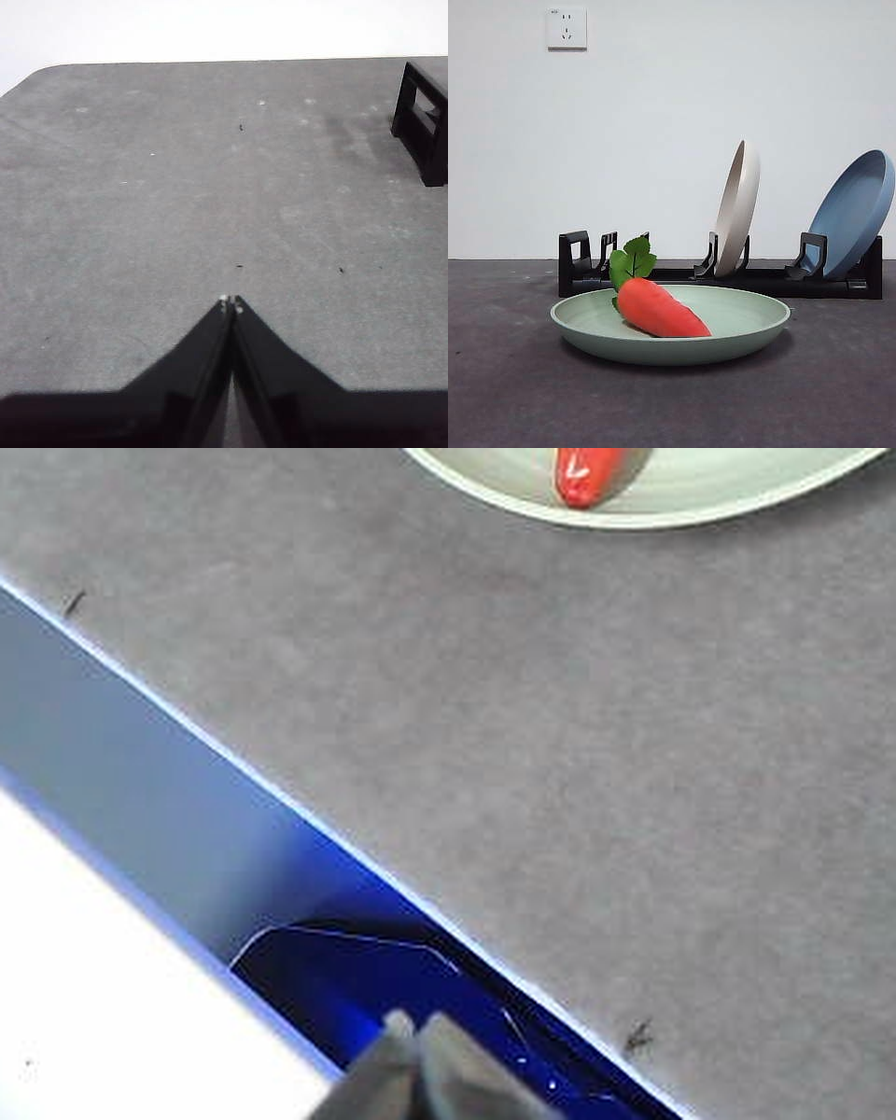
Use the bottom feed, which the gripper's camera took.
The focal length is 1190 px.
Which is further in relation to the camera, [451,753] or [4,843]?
[4,843]

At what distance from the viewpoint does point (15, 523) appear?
0.388 metres

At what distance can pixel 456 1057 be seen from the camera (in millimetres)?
120

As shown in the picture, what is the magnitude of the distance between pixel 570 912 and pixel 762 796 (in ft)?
0.188

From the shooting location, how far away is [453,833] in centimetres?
32.5

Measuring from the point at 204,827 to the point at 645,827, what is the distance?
89.1cm

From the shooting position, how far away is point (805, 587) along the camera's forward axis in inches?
12.46

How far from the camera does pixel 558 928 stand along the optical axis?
0.311m

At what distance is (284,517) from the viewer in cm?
36.3

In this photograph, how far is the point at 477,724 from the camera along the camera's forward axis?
33.1 centimetres

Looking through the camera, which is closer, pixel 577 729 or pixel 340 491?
pixel 577 729

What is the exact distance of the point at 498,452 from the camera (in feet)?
1.139

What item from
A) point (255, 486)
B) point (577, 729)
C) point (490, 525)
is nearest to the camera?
point (577, 729)

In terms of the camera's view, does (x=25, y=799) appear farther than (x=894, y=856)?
Yes

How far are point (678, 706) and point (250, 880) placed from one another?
2.808ft

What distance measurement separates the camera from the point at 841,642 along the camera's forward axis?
0.310 m

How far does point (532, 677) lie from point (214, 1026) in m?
0.131

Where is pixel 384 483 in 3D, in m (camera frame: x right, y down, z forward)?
(-0.019, -0.089, 0.357)

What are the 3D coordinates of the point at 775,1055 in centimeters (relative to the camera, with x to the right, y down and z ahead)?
(8.0, 6.6, 29.0)

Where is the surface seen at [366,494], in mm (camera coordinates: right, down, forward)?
(-24, -86, 358)

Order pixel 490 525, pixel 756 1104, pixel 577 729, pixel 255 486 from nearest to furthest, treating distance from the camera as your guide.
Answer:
pixel 756 1104, pixel 577 729, pixel 490 525, pixel 255 486

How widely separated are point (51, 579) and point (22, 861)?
0.301 ft

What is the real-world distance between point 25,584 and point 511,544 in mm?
158
